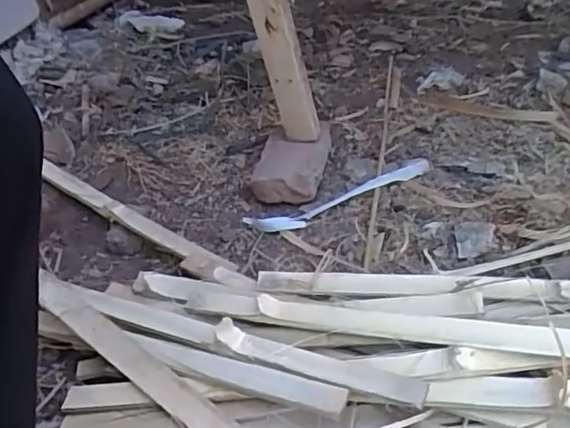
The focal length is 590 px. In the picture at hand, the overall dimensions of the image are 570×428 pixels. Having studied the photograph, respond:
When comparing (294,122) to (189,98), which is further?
(189,98)

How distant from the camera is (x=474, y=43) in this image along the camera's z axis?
1.210 metres

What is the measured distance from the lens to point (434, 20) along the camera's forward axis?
132.7 centimetres

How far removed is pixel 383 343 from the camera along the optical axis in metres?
0.556

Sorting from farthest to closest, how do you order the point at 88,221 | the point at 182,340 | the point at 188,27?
the point at 188,27 → the point at 88,221 → the point at 182,340

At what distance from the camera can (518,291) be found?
609 mm

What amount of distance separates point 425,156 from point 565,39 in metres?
0.550

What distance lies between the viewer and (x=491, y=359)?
51.1 cm

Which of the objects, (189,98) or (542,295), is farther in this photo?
(189,98)

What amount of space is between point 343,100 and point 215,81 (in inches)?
9.52

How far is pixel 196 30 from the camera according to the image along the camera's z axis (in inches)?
53.52

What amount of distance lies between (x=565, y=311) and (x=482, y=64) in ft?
2.188

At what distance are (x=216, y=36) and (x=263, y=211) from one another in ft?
2.045

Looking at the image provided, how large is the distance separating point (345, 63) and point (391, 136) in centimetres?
31.3

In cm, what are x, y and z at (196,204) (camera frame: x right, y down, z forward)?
(-13.2, -1.4, 89.2)

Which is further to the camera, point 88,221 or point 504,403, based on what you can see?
point 88,221

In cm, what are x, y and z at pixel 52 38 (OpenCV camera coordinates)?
(-48.3, -36.7, 126.7)

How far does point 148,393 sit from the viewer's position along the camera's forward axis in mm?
574

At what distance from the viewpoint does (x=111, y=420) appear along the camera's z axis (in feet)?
1.874

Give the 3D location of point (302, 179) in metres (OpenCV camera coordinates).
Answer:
(0.026, -0.049, 0.833)

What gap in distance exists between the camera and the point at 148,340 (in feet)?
2.016

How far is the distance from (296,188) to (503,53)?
2.008ft

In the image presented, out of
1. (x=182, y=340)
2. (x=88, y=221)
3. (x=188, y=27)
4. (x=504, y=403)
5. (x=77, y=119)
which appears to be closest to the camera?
(x=504, y=403)
